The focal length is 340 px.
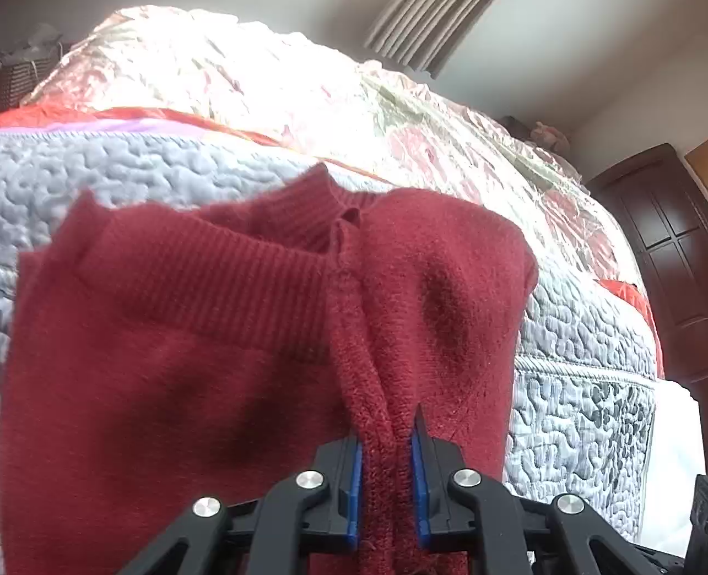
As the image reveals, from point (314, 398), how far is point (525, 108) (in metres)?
1.855

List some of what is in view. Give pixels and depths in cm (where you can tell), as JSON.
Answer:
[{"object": "shiny floral cover", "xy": [275, 90], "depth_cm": 69.2}, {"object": "dark wooden door", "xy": [684, 293]}, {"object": "grey quilted bedspread", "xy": [578, 410], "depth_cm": 27.0}, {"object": "folded dark red knit sweater", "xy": [176, 370], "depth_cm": 15.6}]

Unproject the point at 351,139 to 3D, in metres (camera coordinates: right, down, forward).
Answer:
(-0.011, -0.334, 0.712)

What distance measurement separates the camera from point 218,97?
1.990 feet

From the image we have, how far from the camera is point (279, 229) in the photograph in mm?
215

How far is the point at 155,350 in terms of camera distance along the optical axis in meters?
0.157

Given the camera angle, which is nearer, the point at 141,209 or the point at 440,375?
the point at 440,375

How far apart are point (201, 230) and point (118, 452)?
0.136 meters

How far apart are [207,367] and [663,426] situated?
0.672m

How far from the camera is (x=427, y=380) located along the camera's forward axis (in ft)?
0.408

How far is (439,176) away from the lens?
778 mm

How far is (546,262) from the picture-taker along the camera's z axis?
31.5 cm

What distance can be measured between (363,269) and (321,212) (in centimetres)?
10.7

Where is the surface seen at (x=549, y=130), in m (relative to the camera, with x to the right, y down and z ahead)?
(0.961, -0.841, 1.385)

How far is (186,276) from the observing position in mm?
178

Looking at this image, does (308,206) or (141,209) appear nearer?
(141,209)

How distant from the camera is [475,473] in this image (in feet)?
0.232

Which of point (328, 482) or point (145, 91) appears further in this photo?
point (145, 91)
